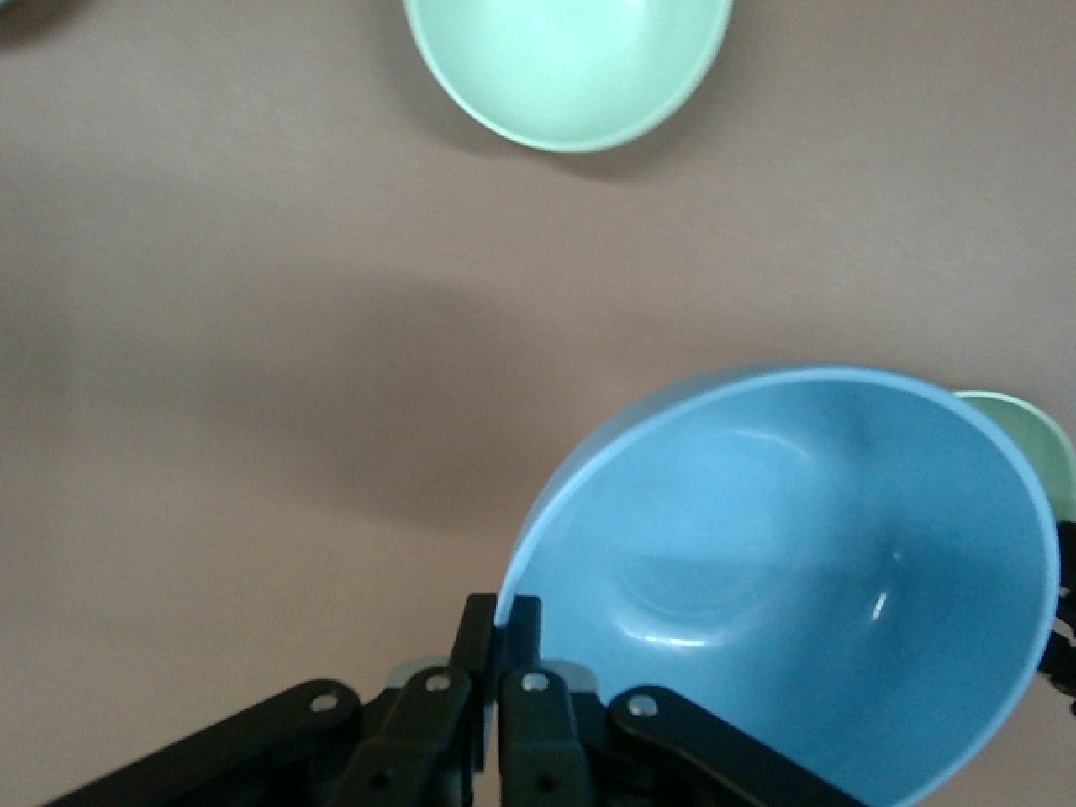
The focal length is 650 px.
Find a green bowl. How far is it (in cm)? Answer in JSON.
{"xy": [559, 74], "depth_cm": 31.3}
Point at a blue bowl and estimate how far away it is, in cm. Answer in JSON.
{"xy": [812, 550], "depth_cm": 18.5}
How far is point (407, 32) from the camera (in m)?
0.319
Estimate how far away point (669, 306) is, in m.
0.356
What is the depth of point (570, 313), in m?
0.356
